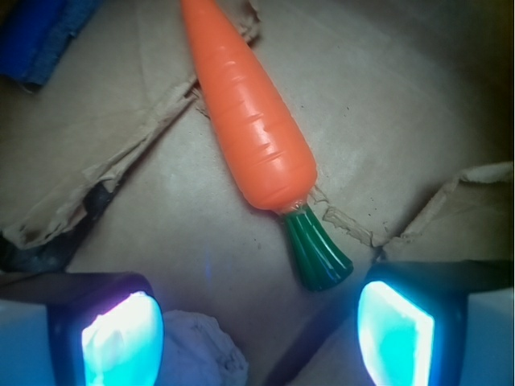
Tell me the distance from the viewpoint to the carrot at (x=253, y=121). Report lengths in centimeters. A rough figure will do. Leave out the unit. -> 9
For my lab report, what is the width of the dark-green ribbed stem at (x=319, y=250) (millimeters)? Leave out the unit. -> 16
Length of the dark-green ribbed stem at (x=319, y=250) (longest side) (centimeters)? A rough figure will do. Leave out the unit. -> 3
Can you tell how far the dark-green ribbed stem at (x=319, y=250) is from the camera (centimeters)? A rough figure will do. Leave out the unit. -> 9
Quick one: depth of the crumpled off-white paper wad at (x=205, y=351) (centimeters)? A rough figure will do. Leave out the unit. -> 9
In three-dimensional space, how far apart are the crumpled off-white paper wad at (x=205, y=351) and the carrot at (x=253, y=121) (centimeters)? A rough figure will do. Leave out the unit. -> 8
